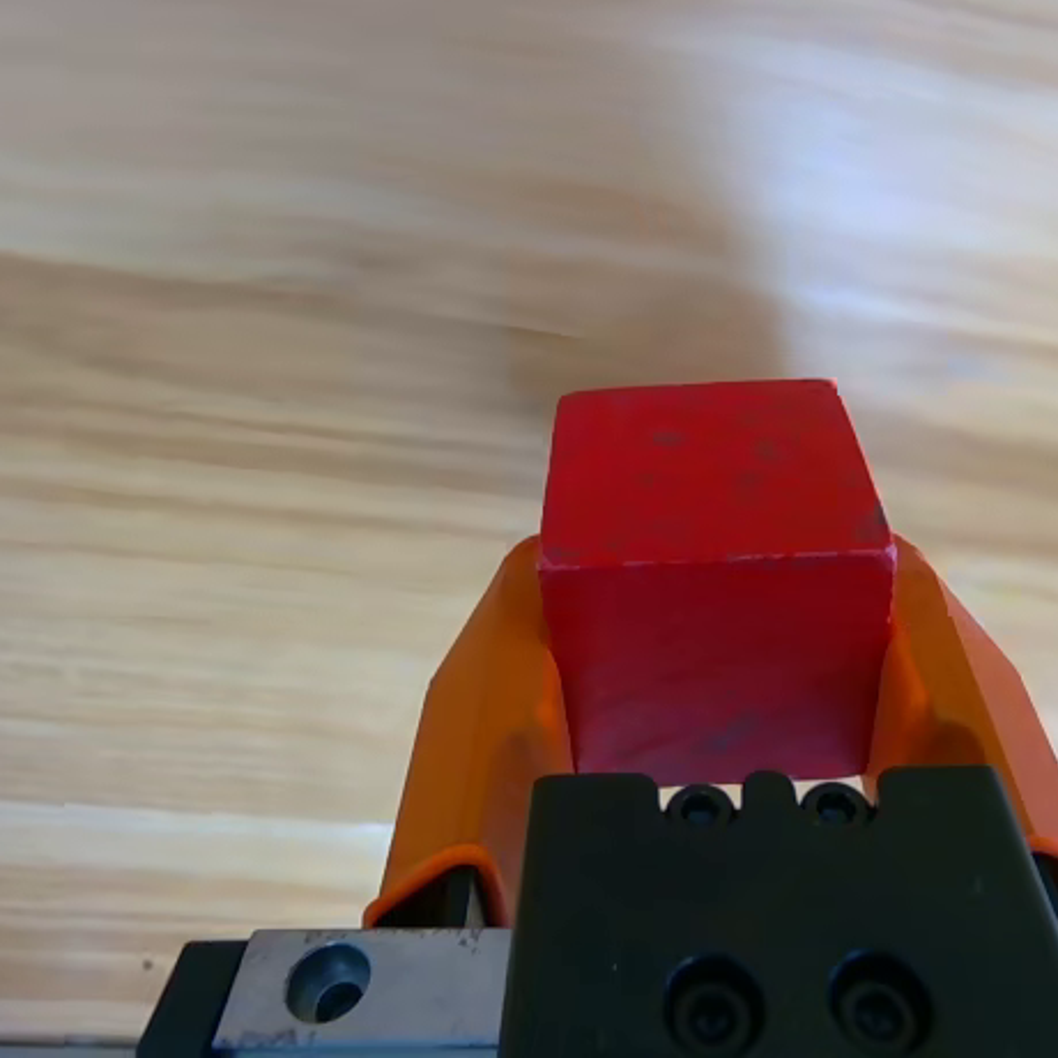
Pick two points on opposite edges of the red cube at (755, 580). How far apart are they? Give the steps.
True size ≈ 4.2 cm
Opposite edges: (544, 590), (893, 574)
Size in the image = sqrt((893 - 544)^2 + (590 - 574)^2) = 349 px
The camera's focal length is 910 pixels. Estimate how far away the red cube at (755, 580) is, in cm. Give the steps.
Depth = focal length * true size / size in the image = 910 * 4.2 / 349 = 11.0 cm
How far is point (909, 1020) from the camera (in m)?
0.065
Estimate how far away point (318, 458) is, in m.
0.170
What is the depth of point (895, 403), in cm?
17.2
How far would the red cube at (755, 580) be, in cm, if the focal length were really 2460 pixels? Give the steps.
Depth = focal length * true size / size in the image = 2460 * 4.2 / 349 = 29.6 cm
